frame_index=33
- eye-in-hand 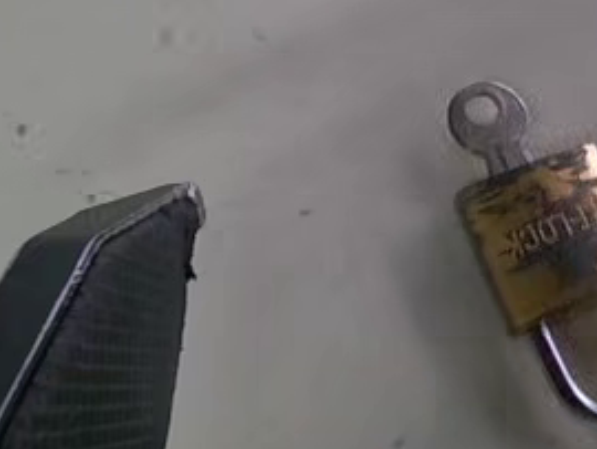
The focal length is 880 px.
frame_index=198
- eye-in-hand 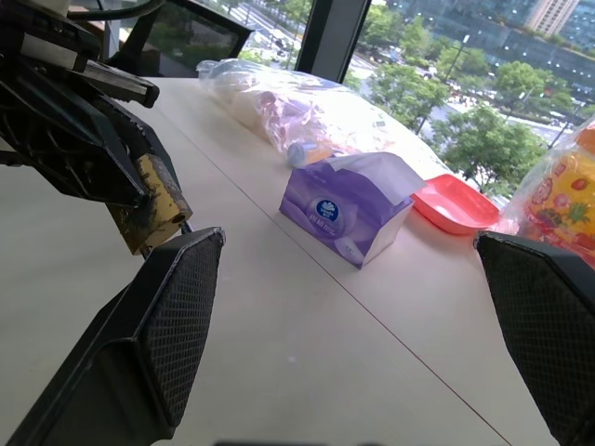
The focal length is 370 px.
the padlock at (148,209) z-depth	11 centimetres
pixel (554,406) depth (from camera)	7 centimetres
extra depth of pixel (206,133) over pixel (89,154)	40 centimetres
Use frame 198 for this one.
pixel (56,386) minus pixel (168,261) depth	-2 centimetres
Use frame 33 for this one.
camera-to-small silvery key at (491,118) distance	12 centimetres
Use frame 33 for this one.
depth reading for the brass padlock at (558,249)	11 centimetres
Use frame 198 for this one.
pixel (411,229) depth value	43 centimetres
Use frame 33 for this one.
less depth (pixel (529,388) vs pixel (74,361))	pixel (74,361)
